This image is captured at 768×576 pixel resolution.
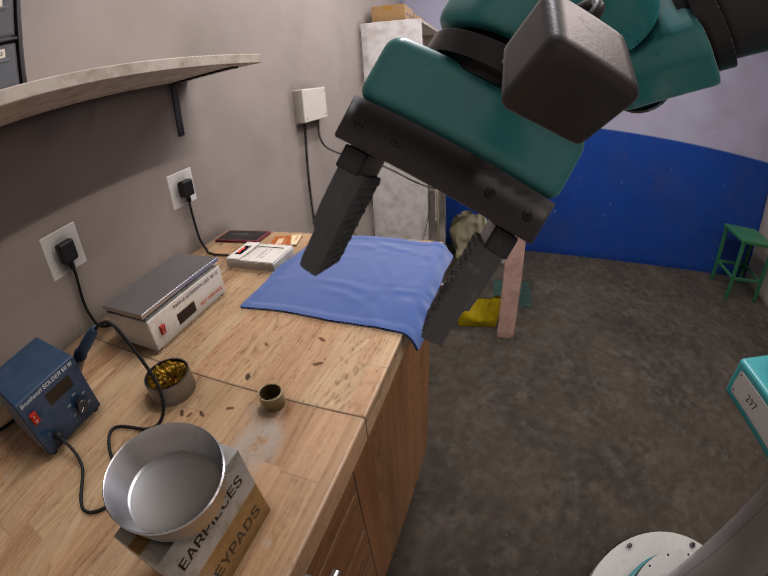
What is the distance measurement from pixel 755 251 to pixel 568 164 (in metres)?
3.407

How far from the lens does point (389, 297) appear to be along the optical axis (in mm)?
642

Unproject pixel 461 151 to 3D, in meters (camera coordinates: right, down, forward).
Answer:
(0.031, -0.055, 0.149)

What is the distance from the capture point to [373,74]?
147mm

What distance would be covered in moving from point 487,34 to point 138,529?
34.9 cm

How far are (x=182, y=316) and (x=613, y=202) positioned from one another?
271.9 cm

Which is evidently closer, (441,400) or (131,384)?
(131,384)

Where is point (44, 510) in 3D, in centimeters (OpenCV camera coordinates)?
(-39.2, 25.7, 27.8)

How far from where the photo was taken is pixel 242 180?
3.386 feet

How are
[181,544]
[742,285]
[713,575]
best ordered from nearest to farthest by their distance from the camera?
[181,544] → [713,575] → [742,285]

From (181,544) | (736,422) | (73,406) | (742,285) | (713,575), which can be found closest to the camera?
(181,544)

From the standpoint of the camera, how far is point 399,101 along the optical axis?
0.147 meters

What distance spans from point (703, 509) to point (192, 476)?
5.218 feet

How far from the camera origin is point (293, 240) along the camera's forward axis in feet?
2.887

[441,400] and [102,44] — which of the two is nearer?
[102,44]

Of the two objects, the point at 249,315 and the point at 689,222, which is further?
the point at 689,222

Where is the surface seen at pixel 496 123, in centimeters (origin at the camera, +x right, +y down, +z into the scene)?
(4.5, -6.5, 14.2)

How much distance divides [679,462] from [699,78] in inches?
62.62

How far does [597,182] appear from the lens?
2355 mm

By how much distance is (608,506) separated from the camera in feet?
3.415

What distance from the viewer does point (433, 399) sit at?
1588 millimetres

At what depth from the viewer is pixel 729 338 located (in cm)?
166.8

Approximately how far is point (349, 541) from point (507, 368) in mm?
1353
